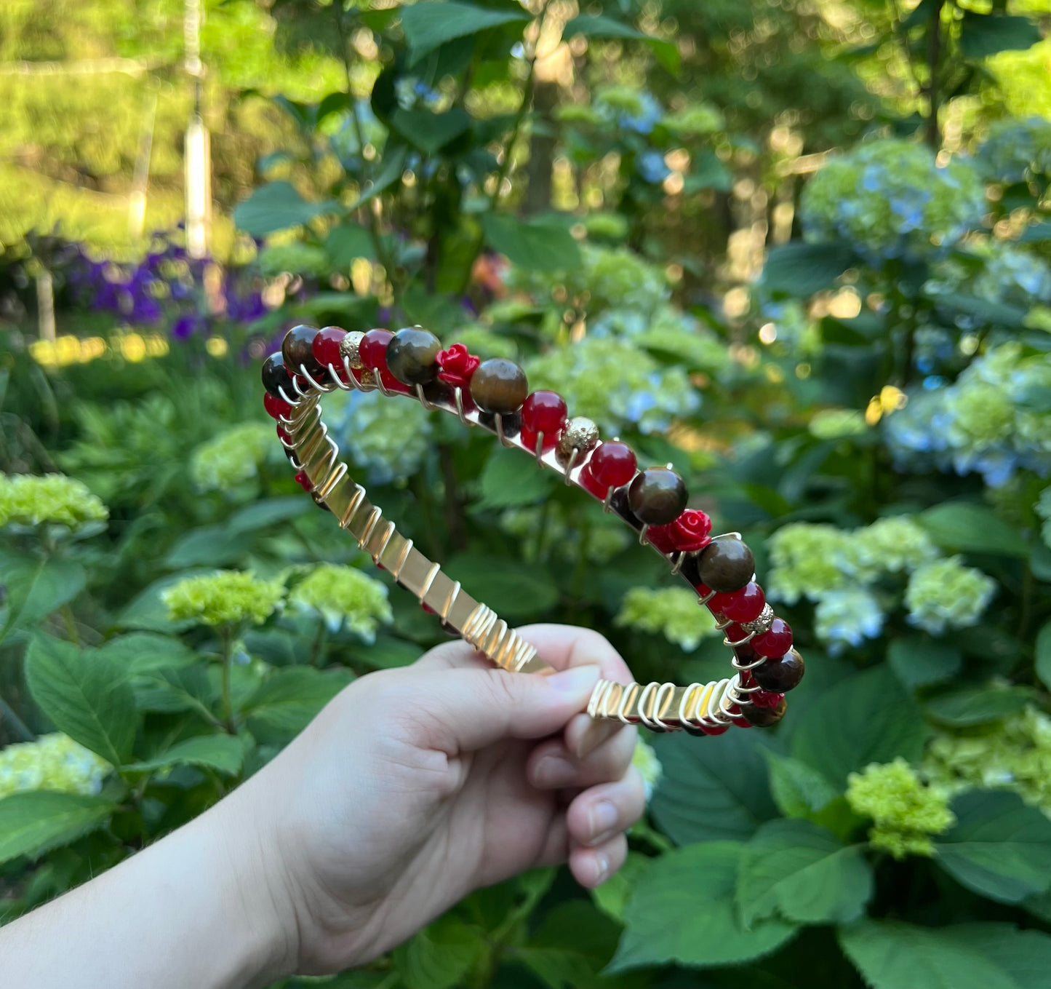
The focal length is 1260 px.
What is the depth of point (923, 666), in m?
0.38
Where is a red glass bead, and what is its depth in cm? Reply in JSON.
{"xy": [542, 418], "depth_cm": 28.5}
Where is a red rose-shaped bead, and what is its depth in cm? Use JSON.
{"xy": [682, 533], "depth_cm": 27.9}
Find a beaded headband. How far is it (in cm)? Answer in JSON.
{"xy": [566, 457], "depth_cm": 28.8}
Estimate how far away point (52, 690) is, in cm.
30.9
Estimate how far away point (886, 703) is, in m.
0.38
